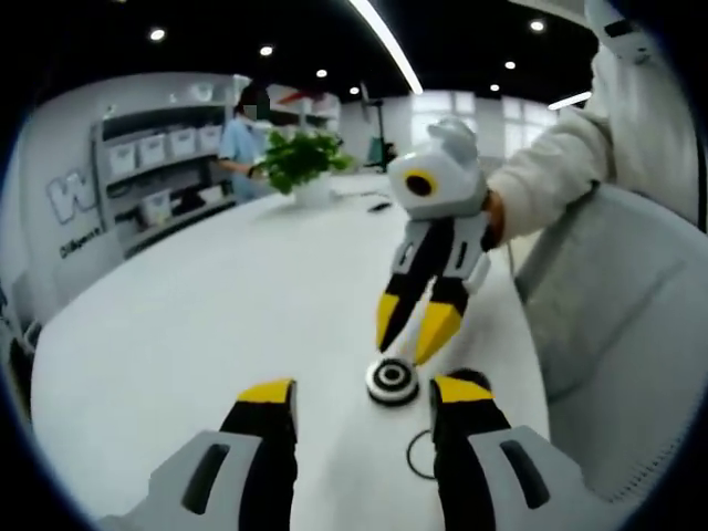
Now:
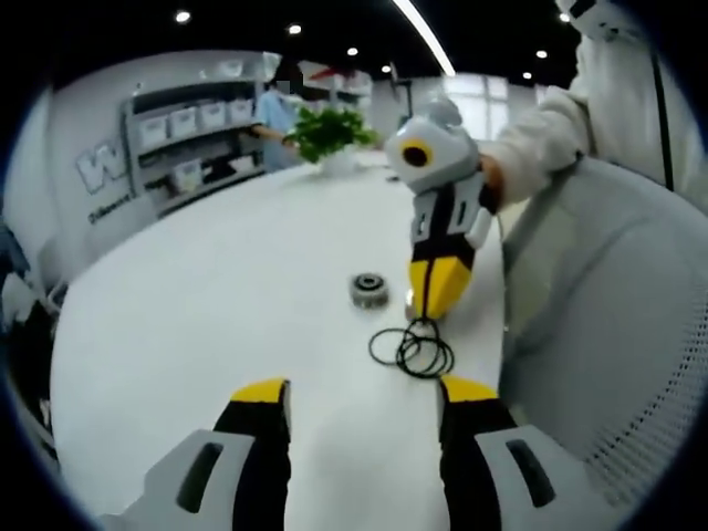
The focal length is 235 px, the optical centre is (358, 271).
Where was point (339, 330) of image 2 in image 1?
[359, 438]
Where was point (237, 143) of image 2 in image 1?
[206, 172]
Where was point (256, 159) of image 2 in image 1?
[225, 190]
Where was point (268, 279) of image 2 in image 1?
[249, 360]
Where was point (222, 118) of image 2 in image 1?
[192, 146]
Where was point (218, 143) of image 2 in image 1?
[188, 172]
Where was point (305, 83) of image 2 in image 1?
[273, 108]
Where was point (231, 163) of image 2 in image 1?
[201, 193]
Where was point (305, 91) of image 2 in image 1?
[275, 116]
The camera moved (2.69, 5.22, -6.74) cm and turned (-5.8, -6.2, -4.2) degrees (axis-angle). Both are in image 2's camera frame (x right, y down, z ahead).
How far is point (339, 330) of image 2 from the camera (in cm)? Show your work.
In image 1: (359, 438)
Lens distortion: too large to triangulate
Estimated depth ≈ 22.0 cm
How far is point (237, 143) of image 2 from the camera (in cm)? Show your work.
In image 1: (206, 172)
Lens distortion: too large to triangulate
Estimated depth ≈ 223.8 cm
